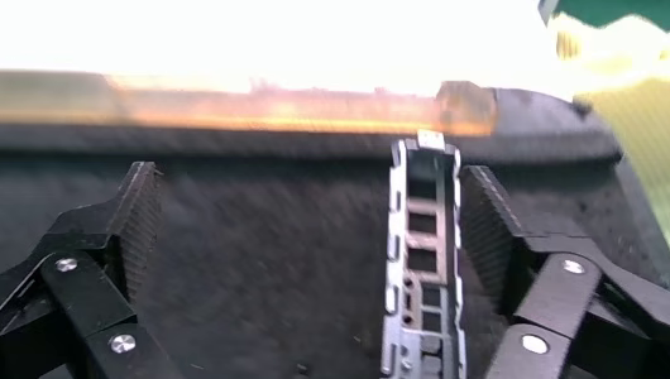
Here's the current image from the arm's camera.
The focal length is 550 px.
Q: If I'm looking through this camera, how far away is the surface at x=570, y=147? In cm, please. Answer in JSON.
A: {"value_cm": 31.9}
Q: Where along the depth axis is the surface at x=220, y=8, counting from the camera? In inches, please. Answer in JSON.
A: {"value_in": 15.6}
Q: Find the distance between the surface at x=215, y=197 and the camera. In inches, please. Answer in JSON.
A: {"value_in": 11.2}
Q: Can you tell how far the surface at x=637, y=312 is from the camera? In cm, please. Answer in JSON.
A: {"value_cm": 10.3}
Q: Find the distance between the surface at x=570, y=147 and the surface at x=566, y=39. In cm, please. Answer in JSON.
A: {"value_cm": 22.8}
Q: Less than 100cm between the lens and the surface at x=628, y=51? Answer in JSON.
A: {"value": true}
